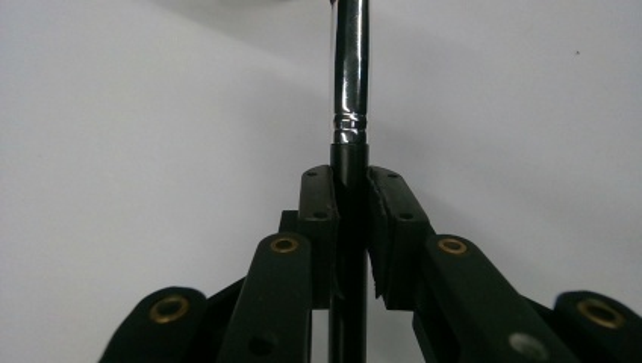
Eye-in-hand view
So how far away from us is pixel column 296, row 62 in this picture? Use a full sentence.
Answer:
Looking through the camera, pixel column 296, row 62 is about 7.1 inches away.
In this picture, how far from the camera is pixel column 174, row 238? Use a full sentence.
Answer:
Pixel column 174, row 238 lies at roughly 6.0 inches from the camera.
For pixel column 227, row 111 and pixel column 491, row 207, whose distance to the camera is larger? Use a full sentence.
Answer:
Of pixel column 227, row 111 and pixel column 491, row 207, the more remote from the camera is pixel column 227, row 111.
